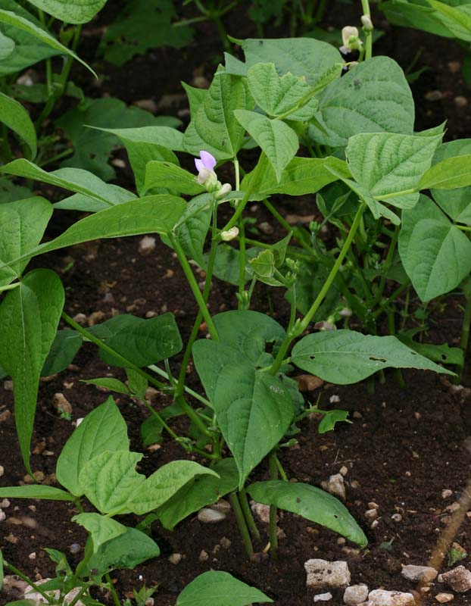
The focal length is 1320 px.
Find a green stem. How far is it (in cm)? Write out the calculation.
Position in the image: (320, 294)
Edges: (273, 373), (366, 204)
Size in pixels = √((366 − 273)² + (373 − 204)²) = 193 px
True size ≈ 10.4 cm
Depth = focal length × true size ÷ size in pixels = 1320 × 10.4 ÷ 193 = 71.1 cm
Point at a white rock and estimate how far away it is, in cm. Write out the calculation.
Position in the image: (326, 574)
Edges: (307, 573), (349, 575)
Size in pixels = √((349 − 307)² + (575 − 573)²) = 42 px
True size ≈ 2.5 cm
Depth = focal length × true size ÷ size in pixels = 1320 × 2.5 ÷ 42 = 78.6 cm
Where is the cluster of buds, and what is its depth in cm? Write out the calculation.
Position in the image: (210, 176)
Edges: (199, 152), (222, 197)
Size in pixels = √((222 − 199)² + (197 − 152)²) = 51 px
True size ≈ 2.6 cm
Depth = focal length × true size ÷ size in pixels = 1320 × 2.6 ÷ 51 = 67.3 cm
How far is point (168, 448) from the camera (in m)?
0.900
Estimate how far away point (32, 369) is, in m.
0.719
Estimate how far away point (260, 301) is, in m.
1.026
